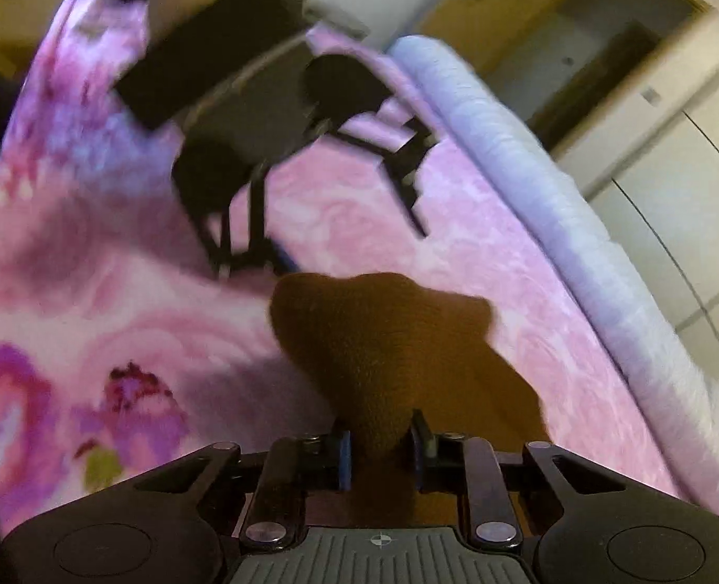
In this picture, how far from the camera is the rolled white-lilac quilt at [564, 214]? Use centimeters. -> about 65.5 cm
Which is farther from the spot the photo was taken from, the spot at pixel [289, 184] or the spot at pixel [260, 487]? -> the spot at pixel [289, 184]
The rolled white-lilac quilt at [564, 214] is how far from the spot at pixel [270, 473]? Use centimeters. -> about 73.2 cm
